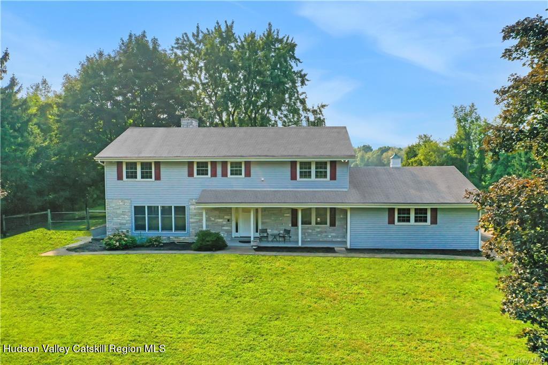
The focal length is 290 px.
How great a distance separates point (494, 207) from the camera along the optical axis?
18.3ft

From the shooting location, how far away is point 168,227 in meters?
17.2

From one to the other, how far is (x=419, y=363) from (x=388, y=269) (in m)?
5.60

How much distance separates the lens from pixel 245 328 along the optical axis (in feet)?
26.8

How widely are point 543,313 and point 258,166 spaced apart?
44.2ft

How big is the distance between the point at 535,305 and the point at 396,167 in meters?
15.7

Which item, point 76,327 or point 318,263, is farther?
point 318,263

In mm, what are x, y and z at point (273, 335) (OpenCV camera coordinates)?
(-21, 4092, 7848)

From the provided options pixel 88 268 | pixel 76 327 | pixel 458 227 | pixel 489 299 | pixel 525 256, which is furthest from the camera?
pixel 458 227

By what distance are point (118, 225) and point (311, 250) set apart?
11.4 m

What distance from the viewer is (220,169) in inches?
672

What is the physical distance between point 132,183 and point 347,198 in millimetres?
12346

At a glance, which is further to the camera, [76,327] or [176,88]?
[176,88]

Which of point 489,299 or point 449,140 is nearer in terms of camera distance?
point 489,299

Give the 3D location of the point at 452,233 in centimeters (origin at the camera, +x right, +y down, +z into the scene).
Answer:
(943, 270, 1554)

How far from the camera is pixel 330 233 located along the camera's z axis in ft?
55.3

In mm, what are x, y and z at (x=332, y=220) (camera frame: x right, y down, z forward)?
(3326, 2192, 16844)

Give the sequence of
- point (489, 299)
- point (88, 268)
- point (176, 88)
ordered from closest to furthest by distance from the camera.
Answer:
point (489, 299) < point (88, 268) < point (176, 88)

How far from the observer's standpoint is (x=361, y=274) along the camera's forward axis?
1164 centimetres

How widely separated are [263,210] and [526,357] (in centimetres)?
1227

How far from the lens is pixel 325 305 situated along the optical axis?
30.9 feet

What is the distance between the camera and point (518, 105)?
20.0ft

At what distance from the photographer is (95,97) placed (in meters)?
28.7
